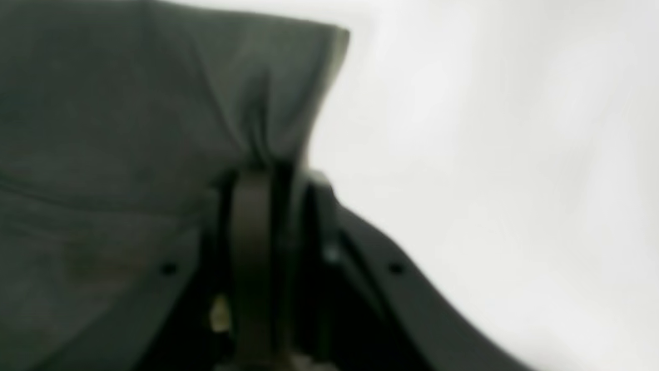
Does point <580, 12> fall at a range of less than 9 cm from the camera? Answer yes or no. no
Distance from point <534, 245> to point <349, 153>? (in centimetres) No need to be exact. 5 cm
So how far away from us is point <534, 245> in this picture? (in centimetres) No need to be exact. 12 cm
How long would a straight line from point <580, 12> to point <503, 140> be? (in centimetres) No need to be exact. 4 cm
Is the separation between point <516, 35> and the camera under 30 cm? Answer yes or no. yes
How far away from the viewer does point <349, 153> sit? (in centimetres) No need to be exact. 12 cm
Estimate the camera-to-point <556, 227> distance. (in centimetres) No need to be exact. 12 cm
